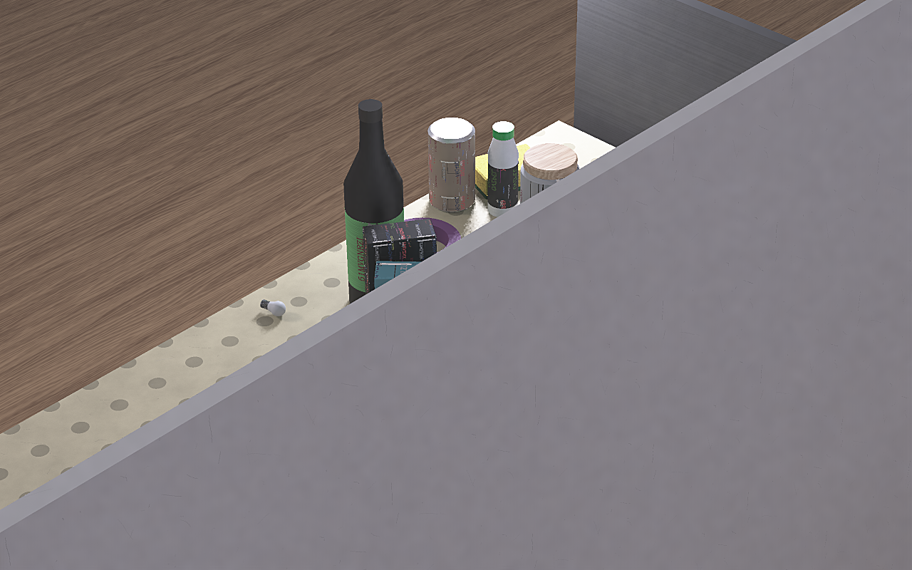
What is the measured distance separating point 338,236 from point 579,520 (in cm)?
196.8

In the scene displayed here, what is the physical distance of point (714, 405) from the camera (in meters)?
2.12

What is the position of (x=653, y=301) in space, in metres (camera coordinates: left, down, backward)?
(-0.196, 0.017, -1.931)

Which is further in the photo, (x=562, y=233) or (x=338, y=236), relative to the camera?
(x=338, y=236)

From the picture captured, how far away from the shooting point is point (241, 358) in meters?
2.49

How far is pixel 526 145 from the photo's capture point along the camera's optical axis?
9.324ft

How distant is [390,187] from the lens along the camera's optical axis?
8.064 feet

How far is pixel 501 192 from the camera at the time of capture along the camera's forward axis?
272.7 centimetres

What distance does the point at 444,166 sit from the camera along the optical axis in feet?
8.91

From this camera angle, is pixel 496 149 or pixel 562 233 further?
pixel 496 149

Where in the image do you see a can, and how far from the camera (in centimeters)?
(452, 164), 271.2 centimeters

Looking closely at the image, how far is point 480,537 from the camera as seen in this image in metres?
1.87

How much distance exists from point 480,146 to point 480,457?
2.41m

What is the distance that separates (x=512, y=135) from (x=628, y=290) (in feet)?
2.74

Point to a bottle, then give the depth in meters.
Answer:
(502, 169), 2.705 meters

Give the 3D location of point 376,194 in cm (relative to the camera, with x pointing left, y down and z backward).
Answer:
(10.0, -11.4, -245.2)

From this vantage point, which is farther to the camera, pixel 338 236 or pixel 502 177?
pixel 338 236

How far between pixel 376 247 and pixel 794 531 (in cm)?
62.7

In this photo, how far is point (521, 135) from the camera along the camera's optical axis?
421.7 centimetres
